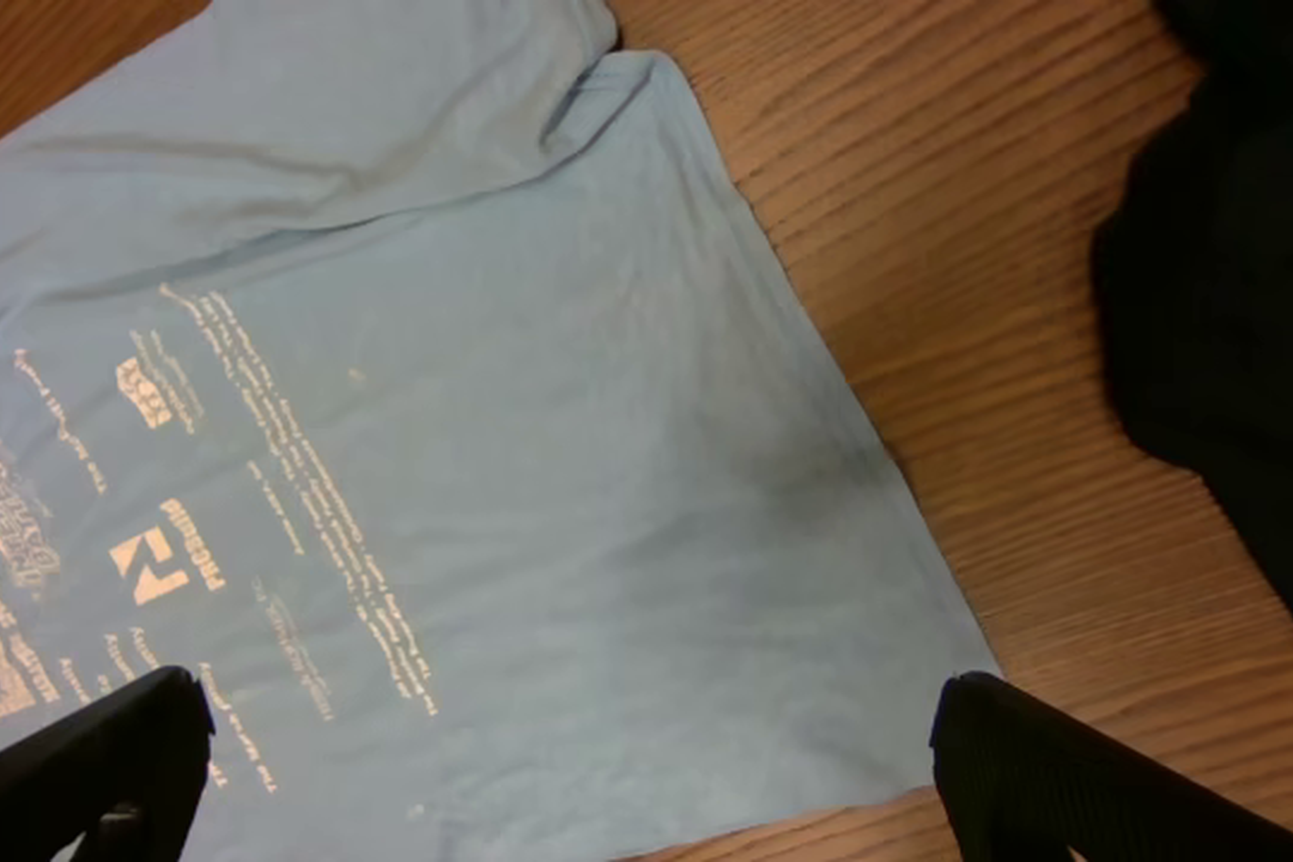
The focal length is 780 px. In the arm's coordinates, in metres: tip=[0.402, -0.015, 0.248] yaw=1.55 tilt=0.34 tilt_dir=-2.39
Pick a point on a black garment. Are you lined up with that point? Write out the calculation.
Black garment: at (1217, 247)
Going straight down, the gripper lands at: (713, 401)
Error right in the picture ≈ 0.153 m
Error up in the picture ≈ 0.062 m
Picture right, in the arm's axes = (cos(yaw), sin(yaw)) = (cos(1.55), sin(1.55)) = (0.021, 1.000)
Picture up, in the arm's axes = (-sin(yaw), cos(yaw)) = (-1.000, 0.021)
Move = error right * picture right + error up * picture up = 0.153 * (0.021, 1.000) + 0.062 * (-1.000, 0.021) = (-0.059, 0.154) m
New position = tip + move = (0.402, -0.015) + (-0.059, 0.154) = (0.343, 0.139) m
Distance to move = sqrt((-0.059)^2 + 0.154^2) = 0.165 m
Lined up (within 0.02 m)? 0.165 >= 0.02, so no
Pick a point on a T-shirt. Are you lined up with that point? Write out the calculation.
T-shirt: at (334, 408)
Going straight down, the gripper lands at: (713, 401)
Error right in the picture ≈ -0.188 m
Error up in the picture ≈ -0.011 m
Picture right, in the arm's axes = (cos(yaw), sin(yaw)) = (cos(1.55), sin(1.55)) = (0.021, 1.000)
Picture up, in the arm's axes = (-sin(yaw), cos(yaw)) = (-1.000, 0.021)
Move = error right * picture right + error up * picture up = -0.188 * (0.021, 1.000) + (-0.011) * (-1.000, 0.021) = (0.007, -0.188) m
New position = tip + move = (0.402, -0.015) + (0.007, -0.188) = (0.409, -0.203) m
Distance to move = sqrt(0.007^2 + (-0.188)^2) = 0.188 m
Lined up (within 0.02 m)? 0.188 >= 0.02, so no
